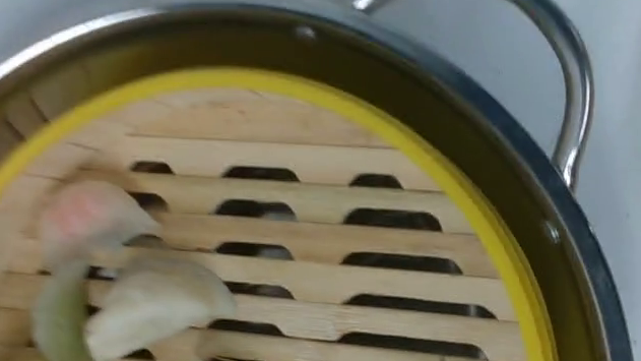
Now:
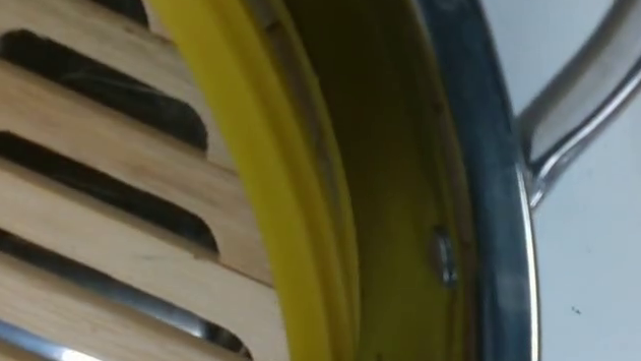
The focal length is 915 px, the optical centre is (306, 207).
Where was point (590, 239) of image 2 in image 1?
[635, 296]
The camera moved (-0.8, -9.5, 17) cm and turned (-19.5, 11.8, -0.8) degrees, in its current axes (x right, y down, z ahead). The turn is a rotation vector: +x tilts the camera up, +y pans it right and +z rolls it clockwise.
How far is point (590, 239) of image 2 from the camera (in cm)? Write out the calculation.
Same point in image 1: (635, 296)
Lens distortion: small
Corrected for the turn = (635, 296) rotated by (19.5, -11.8, 0.8) degrees = (439, -15)
Parallax in y = -15 − 239 = -254 px
Pixels from centre = -15 − 207 = -222 px
Depth = (focal length × move down − pixels from centre × move ahead) / parallax = (915 × (-9.5) − (-222) × 17) / (-254) = (-8692.5 − (-3774)) / (-254) = -4918.5 / (-254) = 19.4 cm
